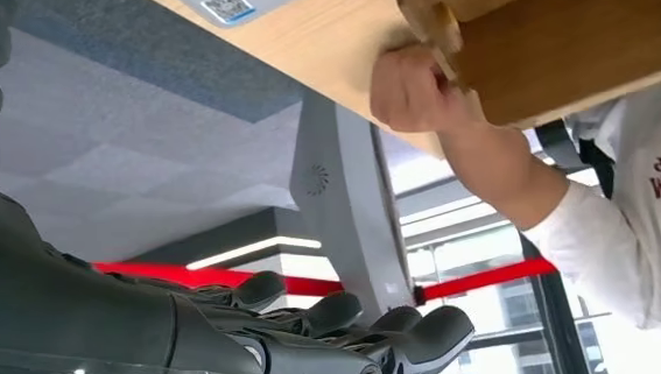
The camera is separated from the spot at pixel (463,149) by 56.4 cm.
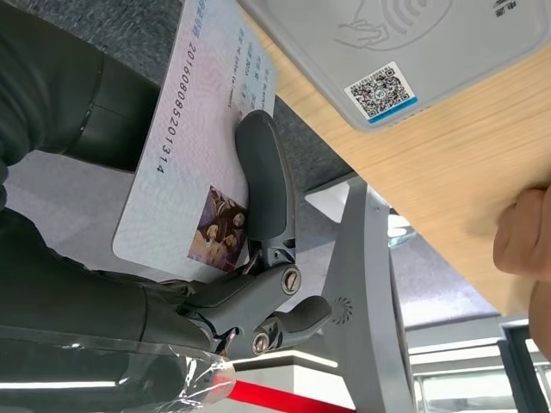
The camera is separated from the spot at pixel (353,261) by 132.4 cm.
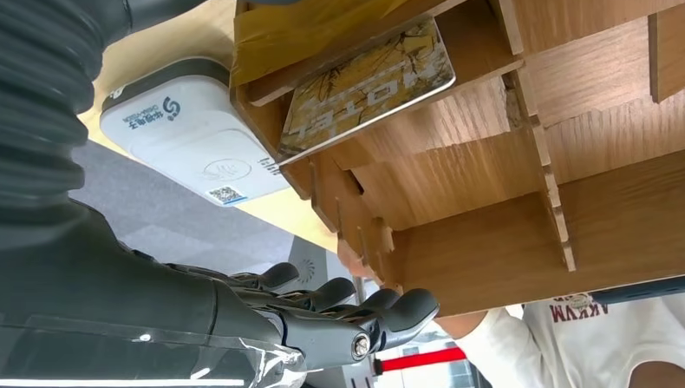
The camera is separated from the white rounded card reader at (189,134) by 22.3 cm.
